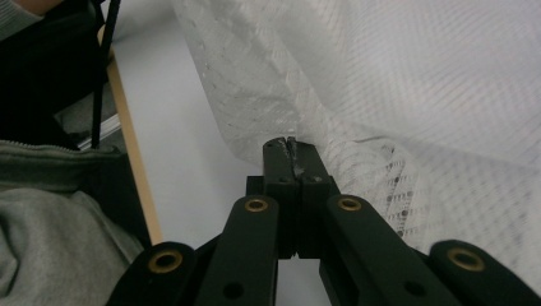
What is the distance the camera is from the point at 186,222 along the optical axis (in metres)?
0.206

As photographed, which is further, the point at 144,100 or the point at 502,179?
the point at 144,100

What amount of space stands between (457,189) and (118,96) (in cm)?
32.4

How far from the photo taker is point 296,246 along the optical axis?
84 mm

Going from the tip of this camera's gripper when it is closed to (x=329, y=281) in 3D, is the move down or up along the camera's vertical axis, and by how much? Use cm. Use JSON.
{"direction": "down", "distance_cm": 2.7}

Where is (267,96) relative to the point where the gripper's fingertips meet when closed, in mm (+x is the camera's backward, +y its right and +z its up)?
(-11, -10, 32)

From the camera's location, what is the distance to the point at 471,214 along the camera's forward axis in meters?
0.157

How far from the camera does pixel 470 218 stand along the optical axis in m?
0.156

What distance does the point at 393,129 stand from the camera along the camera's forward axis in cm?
19.4

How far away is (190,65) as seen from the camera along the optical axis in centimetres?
29.1

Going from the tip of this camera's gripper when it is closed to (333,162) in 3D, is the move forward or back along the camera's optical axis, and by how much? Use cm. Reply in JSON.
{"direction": "forward", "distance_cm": 3.4}

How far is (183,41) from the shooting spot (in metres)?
0.314

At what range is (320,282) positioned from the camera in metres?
0.162

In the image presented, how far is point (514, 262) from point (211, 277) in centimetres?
16.9

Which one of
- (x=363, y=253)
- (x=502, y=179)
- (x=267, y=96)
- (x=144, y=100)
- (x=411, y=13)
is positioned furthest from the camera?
(x=144, y=100)

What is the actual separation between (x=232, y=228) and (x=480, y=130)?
187 mm

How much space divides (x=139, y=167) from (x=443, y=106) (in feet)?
0.808

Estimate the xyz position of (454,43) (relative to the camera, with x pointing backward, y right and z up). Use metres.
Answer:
(-0.215, 0.144, 0.085)

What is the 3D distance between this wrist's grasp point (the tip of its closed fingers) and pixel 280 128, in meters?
0.028

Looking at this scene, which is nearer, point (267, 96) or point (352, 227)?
point (352, 227)

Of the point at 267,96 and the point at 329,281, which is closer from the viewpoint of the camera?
the point at 329,281

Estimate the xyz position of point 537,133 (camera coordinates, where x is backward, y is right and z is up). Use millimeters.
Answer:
(-168, 164, 12)

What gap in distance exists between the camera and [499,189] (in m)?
0.159

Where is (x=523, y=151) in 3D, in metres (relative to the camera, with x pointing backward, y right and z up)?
(-0.165, 0.152, 0.001)

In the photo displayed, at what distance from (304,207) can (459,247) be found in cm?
3.7

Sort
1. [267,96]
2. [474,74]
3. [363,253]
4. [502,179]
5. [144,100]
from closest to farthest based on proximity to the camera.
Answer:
1. [363,253]
2. [267,96]
3. [502,179]
4. [474,74]
5. [144,100]

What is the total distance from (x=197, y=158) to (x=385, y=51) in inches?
7.06
